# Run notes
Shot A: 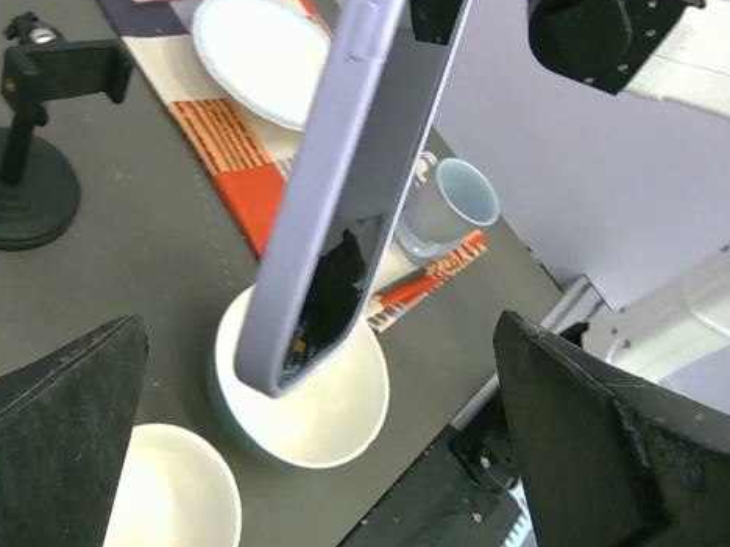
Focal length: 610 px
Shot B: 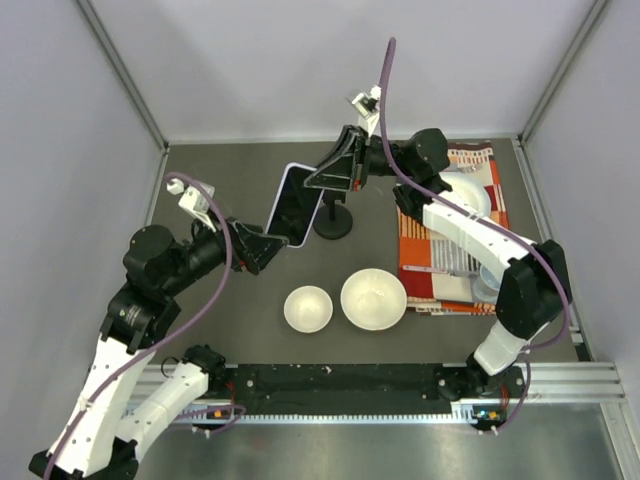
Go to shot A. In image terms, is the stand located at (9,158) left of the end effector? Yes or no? yes
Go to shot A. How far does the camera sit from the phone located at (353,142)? The distance from the camera to the phone located at (353,142) comes out to 13.1 centimetres.
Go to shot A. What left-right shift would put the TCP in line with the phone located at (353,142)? The off-center distance of the phone located at (353,142) from the gripper centerline is 0.7 centimetres right.
